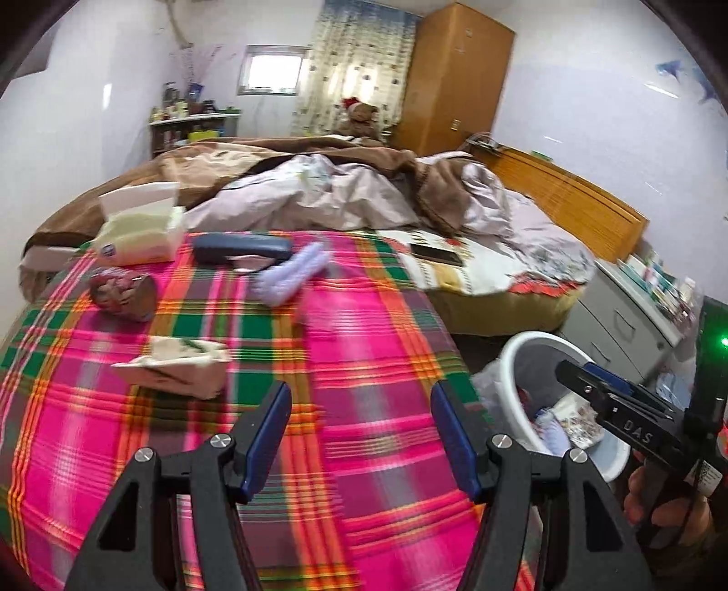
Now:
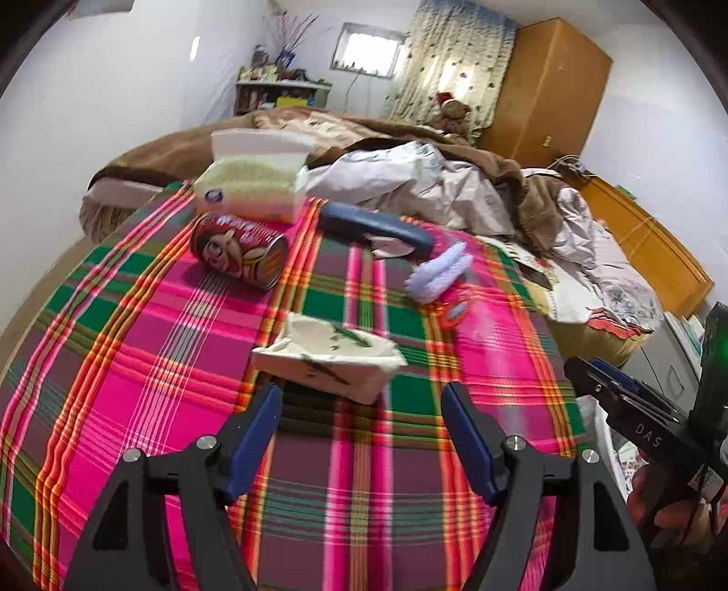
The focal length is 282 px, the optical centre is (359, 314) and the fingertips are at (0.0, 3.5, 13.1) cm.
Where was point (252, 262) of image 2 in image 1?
[126, 302]
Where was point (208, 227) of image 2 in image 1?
[96, 280]
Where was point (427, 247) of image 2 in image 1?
[286, 255]
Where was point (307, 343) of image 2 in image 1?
[161, 357]
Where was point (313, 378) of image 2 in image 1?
[164, 383]
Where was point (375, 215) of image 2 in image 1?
[240, 236]
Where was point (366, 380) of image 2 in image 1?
[195, 378]
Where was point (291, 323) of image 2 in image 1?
[155, 343]
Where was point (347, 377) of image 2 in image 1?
[184, 378]
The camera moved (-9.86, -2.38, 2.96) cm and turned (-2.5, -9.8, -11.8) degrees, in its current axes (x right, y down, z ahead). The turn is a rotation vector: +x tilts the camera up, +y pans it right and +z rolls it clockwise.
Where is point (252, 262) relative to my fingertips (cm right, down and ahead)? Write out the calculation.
Same point in image 1: (126, 302)
Lens distortion: too large to triangulate
Depth ≈ 21.1 cm
Right of the camera ≈ -8.6 cm
Down from the camera ≈ -4.1 cm
Offset = (right, down, depth) - fingertips = (-8.6, -4.1, 21.1) - (0.0, 3.5, 13.1) = (-8.6, -7.6, 8.0) cm
Between the fingers? no
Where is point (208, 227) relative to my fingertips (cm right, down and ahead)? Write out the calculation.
Same point in image 1: (96, 280)
Lens distortion: too large to triangulate
Depth ≈ 21.3 cm
Right of the camera ≈ -13.3 cm
Down from the camera ≈ -7.6 cm
Offset = (right, down, depth) - fingertips = (-13.3, -7.6, 21.3) - (0.0, 3.5, 13.1) = (-13.3, -11.1, 8.2) cm
Between the fingers? no
